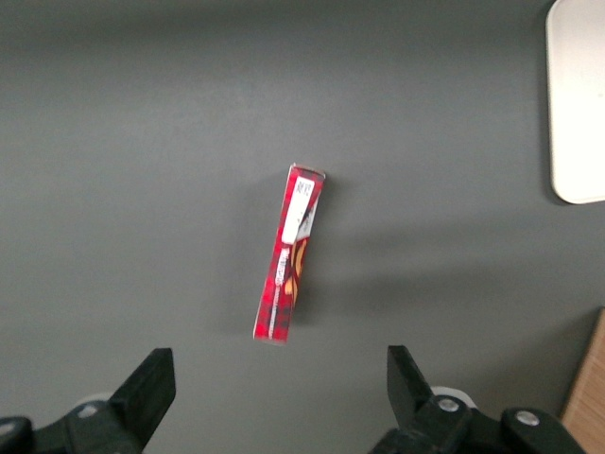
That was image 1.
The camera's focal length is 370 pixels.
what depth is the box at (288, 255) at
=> Estimated at 0.419 m.
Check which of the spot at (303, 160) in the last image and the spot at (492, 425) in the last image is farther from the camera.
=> The spot at (303, 160) in the last image is the more distant one.
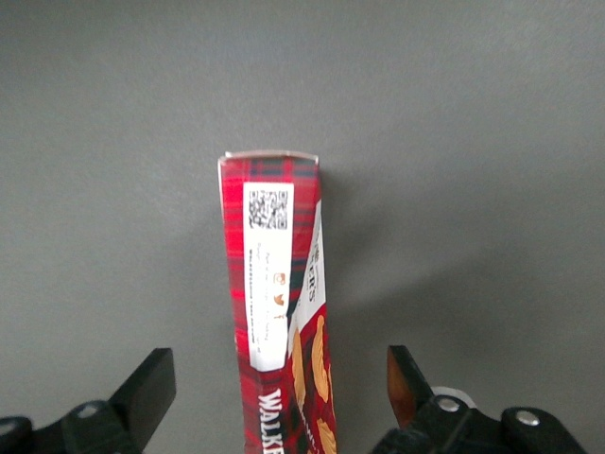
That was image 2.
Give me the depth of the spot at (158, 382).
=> Estimated at 0.133 m.
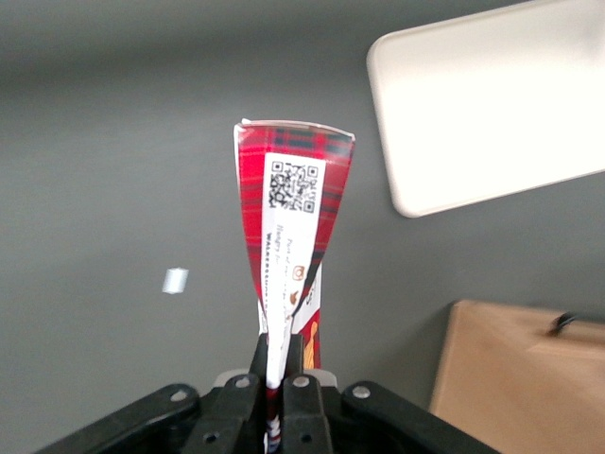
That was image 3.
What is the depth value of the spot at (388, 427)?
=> It's roughly 0.093 m from the lens.
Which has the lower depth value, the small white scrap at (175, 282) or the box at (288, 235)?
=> That's the box.
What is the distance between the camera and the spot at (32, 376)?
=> It's about 0.561 m away.
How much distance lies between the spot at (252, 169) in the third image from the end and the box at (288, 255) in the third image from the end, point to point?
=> Close to 0.152 m.
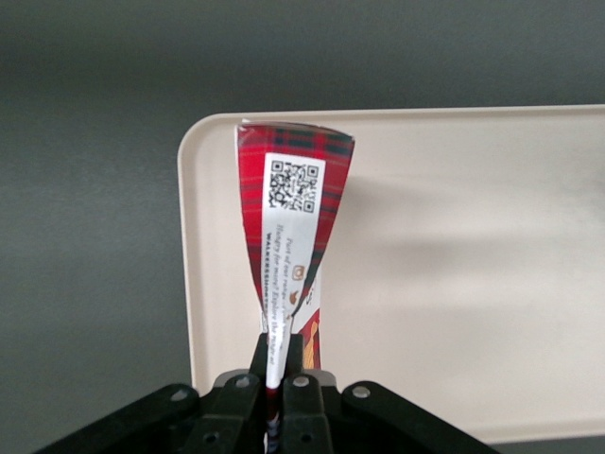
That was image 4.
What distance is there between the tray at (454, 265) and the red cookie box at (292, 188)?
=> Estimated: 0.212 m.
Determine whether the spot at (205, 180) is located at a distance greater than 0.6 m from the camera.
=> No.
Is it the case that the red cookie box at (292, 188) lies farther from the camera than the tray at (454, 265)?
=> No.
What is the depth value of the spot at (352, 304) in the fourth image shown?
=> 0.288 m, roughly.
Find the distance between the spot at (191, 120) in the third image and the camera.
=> The spot at (191, 120) in the third image sits about 0.513 m away.
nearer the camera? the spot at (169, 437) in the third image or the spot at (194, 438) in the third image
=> The spot at (194, 438) in the third image.
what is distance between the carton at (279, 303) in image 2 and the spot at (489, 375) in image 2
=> I get 0.200 m.
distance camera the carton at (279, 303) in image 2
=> The carton at (279, 303) in image 2 sits about 0.123 m away.
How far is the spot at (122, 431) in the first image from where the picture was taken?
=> Looks like 0.090 m.
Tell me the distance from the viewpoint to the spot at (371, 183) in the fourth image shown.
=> Roughly 0.283 m.
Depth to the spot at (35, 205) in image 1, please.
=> Looks like 0.525 m.
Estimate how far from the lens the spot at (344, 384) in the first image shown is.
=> Maybe 0.559 m.
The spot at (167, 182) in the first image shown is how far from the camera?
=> Estimated at 0.512 m.
